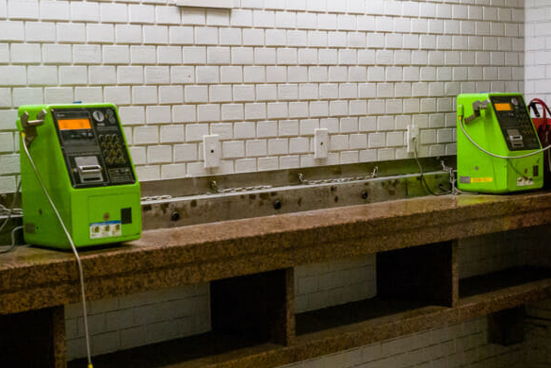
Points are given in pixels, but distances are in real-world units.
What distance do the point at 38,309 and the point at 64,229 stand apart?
0.31 m

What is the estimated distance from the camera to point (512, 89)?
21.3ft

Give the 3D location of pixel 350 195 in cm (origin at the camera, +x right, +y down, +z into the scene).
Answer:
(40, 6, 531)

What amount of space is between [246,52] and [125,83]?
739 millimetres

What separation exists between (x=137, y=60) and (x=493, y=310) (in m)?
2.35

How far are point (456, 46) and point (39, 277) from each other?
11.3ft

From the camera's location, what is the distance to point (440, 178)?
5.86 metres

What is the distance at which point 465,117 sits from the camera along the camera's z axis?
5.64 meters

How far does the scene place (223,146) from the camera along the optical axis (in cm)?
477

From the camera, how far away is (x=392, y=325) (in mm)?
4738

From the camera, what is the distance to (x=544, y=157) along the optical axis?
5.87 metres

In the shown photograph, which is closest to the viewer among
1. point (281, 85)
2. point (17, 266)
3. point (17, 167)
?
point (17, 266)

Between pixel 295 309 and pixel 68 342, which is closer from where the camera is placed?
pixel 68 342

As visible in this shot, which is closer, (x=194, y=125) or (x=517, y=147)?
(x=194, y=125)

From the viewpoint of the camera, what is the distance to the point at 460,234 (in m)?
4.99

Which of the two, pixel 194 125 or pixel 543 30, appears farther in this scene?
pixel 543 30

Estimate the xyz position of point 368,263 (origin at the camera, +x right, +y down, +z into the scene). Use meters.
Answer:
(0.52, 0.44, 5.50)

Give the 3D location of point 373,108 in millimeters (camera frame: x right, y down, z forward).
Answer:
(543, -415, 5526)

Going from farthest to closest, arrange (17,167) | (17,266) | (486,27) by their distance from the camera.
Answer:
(486,27) → (17,167) → (17,266)

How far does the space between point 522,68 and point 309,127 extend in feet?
6.77

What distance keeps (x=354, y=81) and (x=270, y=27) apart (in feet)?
2.18

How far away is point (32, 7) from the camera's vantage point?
405 cm

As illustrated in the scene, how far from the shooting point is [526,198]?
17.9 ft
